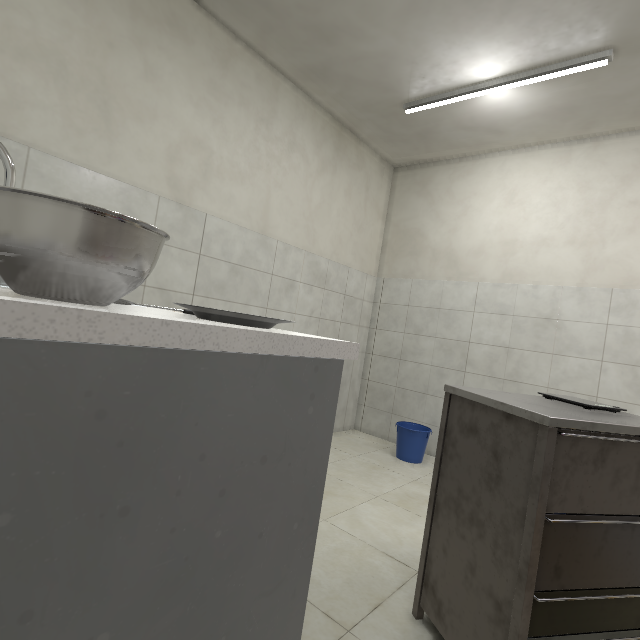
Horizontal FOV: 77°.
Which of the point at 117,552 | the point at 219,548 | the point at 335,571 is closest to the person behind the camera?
the point at 117,552

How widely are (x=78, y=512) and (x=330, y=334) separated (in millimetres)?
3092

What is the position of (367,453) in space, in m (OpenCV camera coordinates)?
(0.376, 1.057, 3.169)

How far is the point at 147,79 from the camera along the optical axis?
81.26 inches

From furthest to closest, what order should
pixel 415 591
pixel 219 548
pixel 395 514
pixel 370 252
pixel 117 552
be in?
pixel 370 252 > pixel 395 514 > pixel 415 591 > pixel 219 548 > pixel 117 552

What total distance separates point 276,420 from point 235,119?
242.0 centimetres

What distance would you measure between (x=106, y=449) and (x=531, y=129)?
3.445 meters

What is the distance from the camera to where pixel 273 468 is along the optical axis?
579mm

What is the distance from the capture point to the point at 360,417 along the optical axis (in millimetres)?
3862

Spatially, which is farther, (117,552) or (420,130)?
(420,130)

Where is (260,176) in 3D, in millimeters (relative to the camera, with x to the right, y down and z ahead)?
(-400, -966, 2695)

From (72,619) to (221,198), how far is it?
7.768ft

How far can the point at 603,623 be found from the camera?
1.054 meters

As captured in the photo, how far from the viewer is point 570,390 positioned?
2.812 metres

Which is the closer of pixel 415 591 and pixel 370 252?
pixel 415 591

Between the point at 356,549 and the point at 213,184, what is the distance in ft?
6.898

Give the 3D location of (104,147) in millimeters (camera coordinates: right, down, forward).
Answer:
(-1046, -837, 1944)

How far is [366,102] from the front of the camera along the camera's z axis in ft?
9.576

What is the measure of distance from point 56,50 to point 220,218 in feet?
3.478

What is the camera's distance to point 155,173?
2148 mm

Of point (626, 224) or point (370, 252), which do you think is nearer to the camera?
point (626, 224)

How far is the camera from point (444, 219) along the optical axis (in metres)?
3.557

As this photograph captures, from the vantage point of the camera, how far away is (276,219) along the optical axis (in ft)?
9.338
